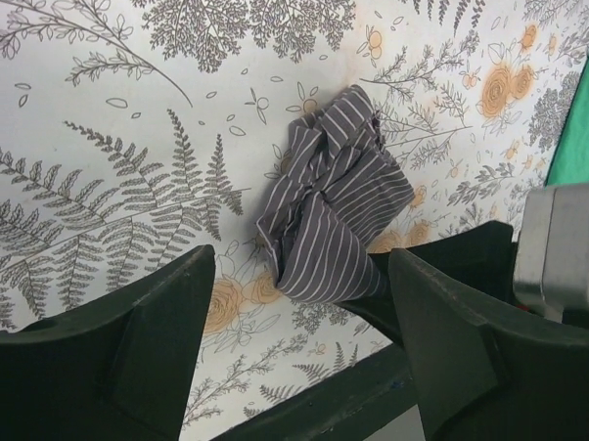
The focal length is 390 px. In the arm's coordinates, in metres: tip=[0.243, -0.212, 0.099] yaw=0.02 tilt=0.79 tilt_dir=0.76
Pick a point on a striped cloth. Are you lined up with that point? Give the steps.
Striped cloth: pixel (343, 189)
Where the gripper would land if it went straight down: (212, 198)
Offset right in the image ≈ 0.080 m
Offset up in the image ≈ -0.006 m, after correcting for the viewing angle (in raw pixels, the point is above the landing spot)
Image right, in the arm's axes = (cos(yaw), sin(yaw)) = (cos(0.02), sin(0.02)) = (1.000, 0.020)
Image up, in the arm's axes = (-sin(yaw), cos(yaw)) = (-0.020, 1.000)
Move = offset right * image right + offset up * image up = 0.080 * (1.000, 0.020) + (-0.006) * (-0.020, 1.000) = (0.080, -0.004) m
Target = tip + move = (0.243, -0.212) + (0.080, -0.004) = (0.323, -0.216) m
Length of the move = sqrt(0.080^2 + (-0.004)^2) = 0.080 m
Lined up (within 0.02 m)? 0.080 >= 0.02, so no
